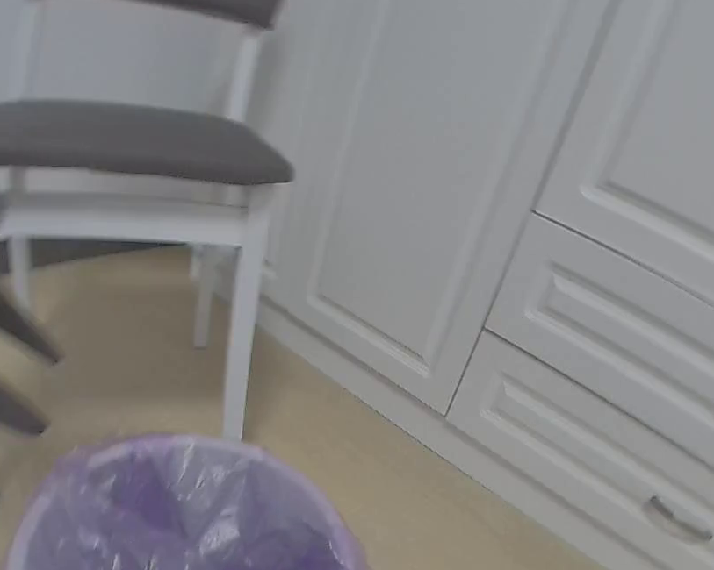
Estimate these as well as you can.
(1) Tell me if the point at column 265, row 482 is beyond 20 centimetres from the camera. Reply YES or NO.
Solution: YES.
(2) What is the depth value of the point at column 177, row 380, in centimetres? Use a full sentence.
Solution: The point at column 177, row 380 sits 80.4 centimetres from the camera.
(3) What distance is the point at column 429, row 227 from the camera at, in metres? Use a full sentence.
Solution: The point at column 429, row 227 appears at a camera distance of 0.707 metres.
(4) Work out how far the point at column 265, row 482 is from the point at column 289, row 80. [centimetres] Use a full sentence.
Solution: A straight line from the point at column 265, row 482 to the point at column 289, row 80 would be 75.3 centimetres long.
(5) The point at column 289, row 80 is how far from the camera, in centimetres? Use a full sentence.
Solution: The point at column 289, row 80 lies at roughly 86.5 centimetres from the camera.
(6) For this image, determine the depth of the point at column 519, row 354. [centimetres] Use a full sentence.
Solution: From the lens, the point at column 519, row 354 is about 62.9 centimetres away.
